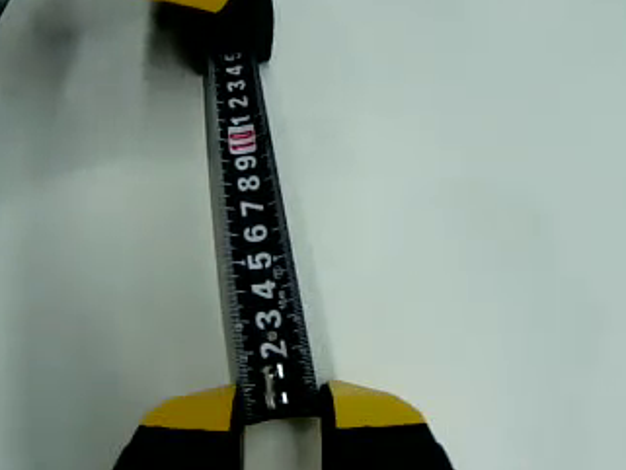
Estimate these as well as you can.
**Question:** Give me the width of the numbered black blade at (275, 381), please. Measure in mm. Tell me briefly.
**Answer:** For the numbered black blade at (275, 381), the width is 23 millimetres.

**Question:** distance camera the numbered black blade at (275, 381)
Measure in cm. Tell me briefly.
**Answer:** The distance from the camera to the numbered black blade at (275, 381) is 11.1 centimetres.

